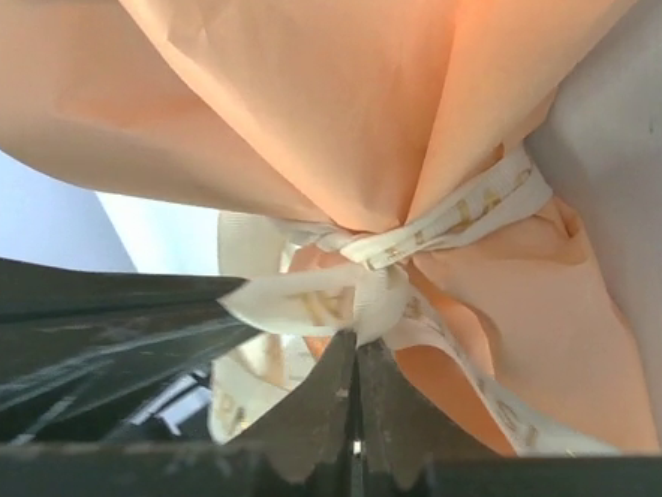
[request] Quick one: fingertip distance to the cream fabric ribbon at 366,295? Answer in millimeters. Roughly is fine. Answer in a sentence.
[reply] That's about 20 millimetres.
